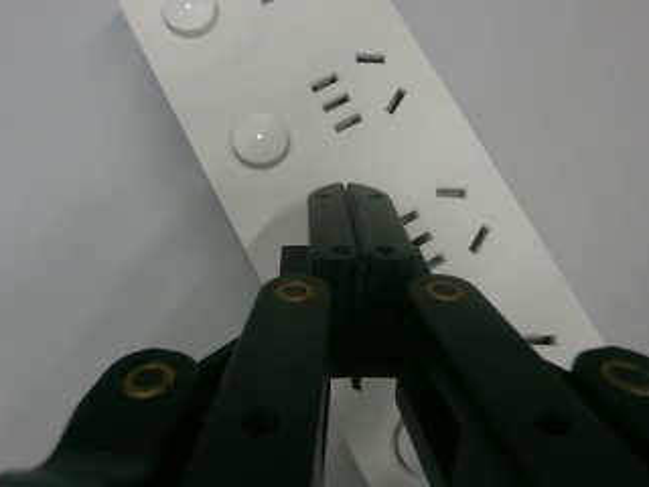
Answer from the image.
> Give the 3D distance separating the round white button at (262, 134) and the white power strip at (307, 94). Report lengths in m. Tell me briefly.
0.017 m or so.
> the round white button at (262, 134) how wide
Report lengths in m. Tell me briefly.
0.014 m, roughly.
